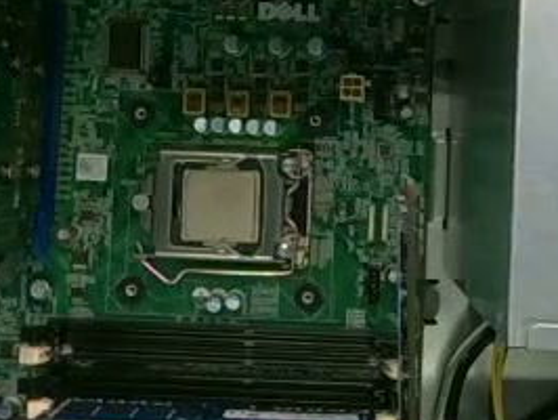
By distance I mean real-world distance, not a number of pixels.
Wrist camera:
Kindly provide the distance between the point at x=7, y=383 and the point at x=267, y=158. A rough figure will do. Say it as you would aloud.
fourteen centimetres
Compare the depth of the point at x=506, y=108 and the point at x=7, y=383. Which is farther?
the point at x=7, y=383
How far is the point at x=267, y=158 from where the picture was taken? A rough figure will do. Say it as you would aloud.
thirty-five centimetres
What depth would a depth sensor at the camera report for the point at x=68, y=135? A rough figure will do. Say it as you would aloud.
thirty-six centimetres
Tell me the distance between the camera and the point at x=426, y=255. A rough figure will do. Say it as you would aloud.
thirty-six centimetres
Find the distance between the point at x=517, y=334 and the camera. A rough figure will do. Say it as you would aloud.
twenty-one centimetres
